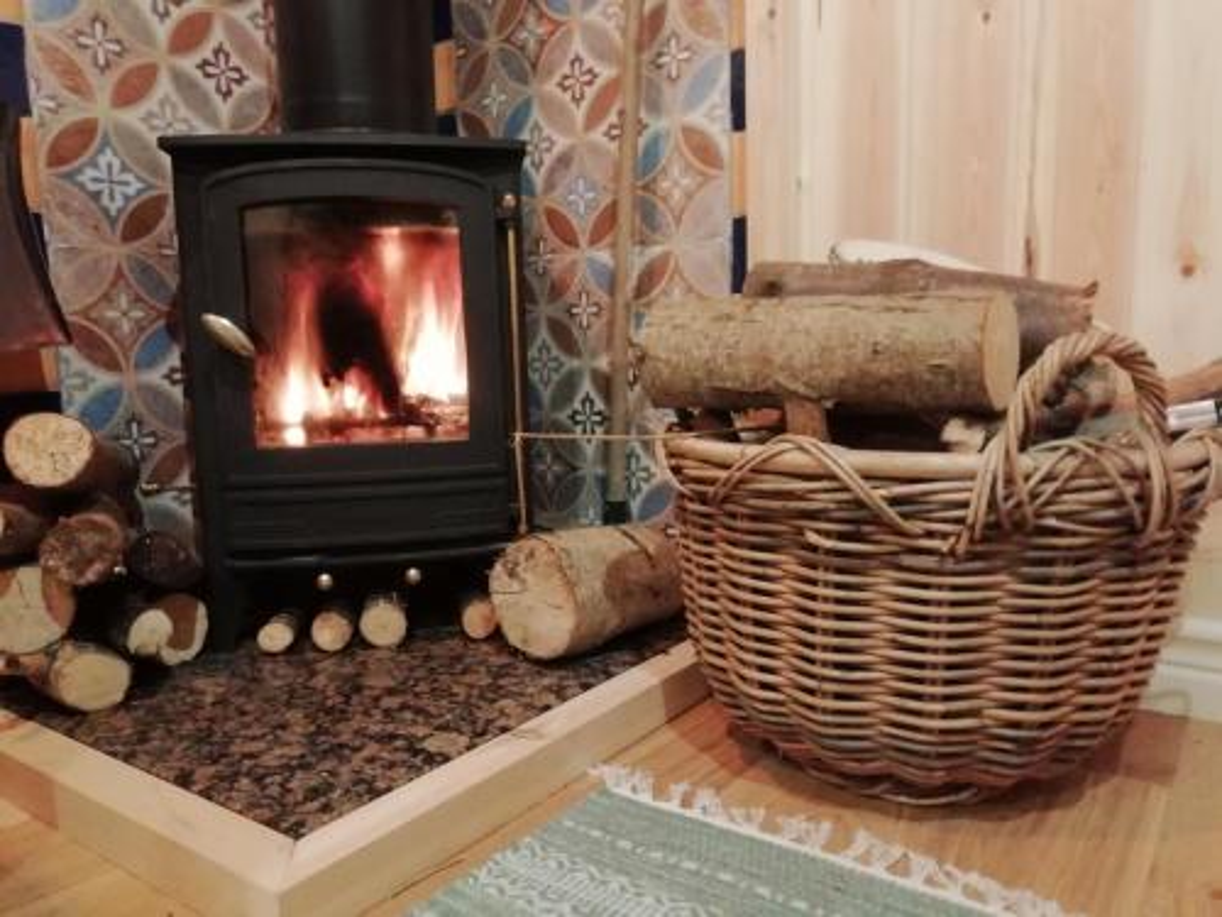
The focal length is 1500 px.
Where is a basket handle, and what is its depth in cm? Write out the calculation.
Pixel: (1025, 426)
Opposite edges: (954, 541), (1157, 368)
Apparent span = √((1157 - 954)² + (541 - 368)²) = 267 px
True span ≈ 21.0 cm
Distance = focal length × true span / apparent span = 1500 × 21.0 / 267 = 118.0 cm
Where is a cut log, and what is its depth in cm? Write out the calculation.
Pixel: (837, 350)
Opposite edges: (641, 350), (1017, 350)
Apparent span = 1017 - 641 = 376 px
True span ≈ 32.3 cm
Distance = focal length × true span / apparent span = 1500 × 32.3 / 376 = 128.9 cm
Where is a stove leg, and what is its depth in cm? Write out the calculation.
Pixel: (226, 610)
Opposite edges: (223, 651), (226, 568)
Apparent span = √((226 - 223)² + (651 - 568)²) = 83 px
True span ≈ 9.1 cm
Distance = focal length × true span / apparent span = 1500 × 9.1 / 83 = 164.5 cm
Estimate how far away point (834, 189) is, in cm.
174.1
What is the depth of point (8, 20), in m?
1.735
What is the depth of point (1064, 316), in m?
1.365
